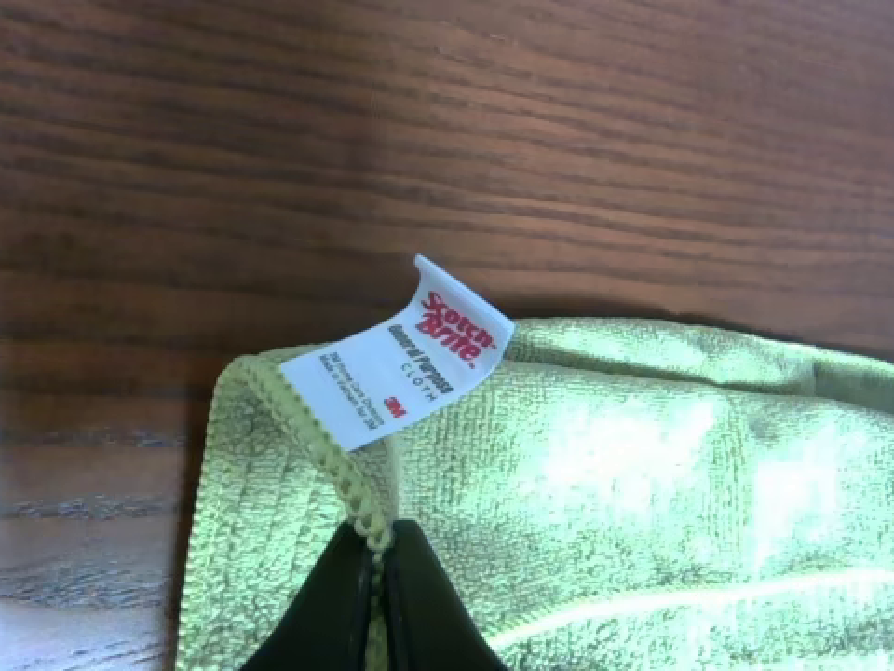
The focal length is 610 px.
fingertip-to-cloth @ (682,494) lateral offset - right: 9 centimeters
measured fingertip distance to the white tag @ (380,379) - 4 centimeters
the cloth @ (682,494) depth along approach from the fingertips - 7 centimeters
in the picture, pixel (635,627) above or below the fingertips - below
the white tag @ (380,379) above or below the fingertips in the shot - above
